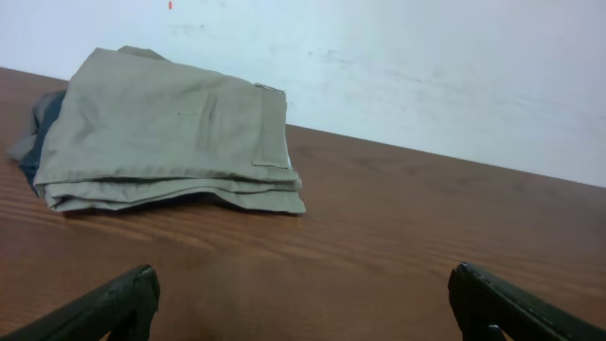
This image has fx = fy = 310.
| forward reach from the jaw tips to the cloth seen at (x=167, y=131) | 0.252 m |
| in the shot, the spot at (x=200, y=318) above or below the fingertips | Below |
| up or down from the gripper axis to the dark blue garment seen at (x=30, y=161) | Down |
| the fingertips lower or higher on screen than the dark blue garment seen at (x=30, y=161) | Lower |
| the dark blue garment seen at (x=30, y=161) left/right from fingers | 0.285 m to the left |
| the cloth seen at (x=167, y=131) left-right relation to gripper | Left |
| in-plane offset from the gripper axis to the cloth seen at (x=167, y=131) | 0.153 m to the left / 0.037 m down |
